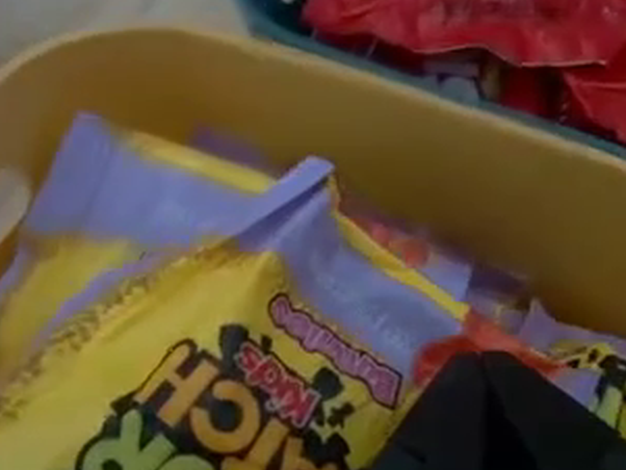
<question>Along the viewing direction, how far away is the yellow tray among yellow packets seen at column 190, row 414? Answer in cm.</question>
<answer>9.3</answer>
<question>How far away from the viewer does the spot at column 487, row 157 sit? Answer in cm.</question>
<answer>12.1</answer>
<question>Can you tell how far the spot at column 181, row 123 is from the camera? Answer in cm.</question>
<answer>14.2</answer>
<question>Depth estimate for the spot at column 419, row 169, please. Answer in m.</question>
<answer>0.130</answer>
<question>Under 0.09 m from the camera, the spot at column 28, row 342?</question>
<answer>no</answer>
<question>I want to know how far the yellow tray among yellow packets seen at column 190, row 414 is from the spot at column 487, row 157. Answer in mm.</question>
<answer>68</answer>
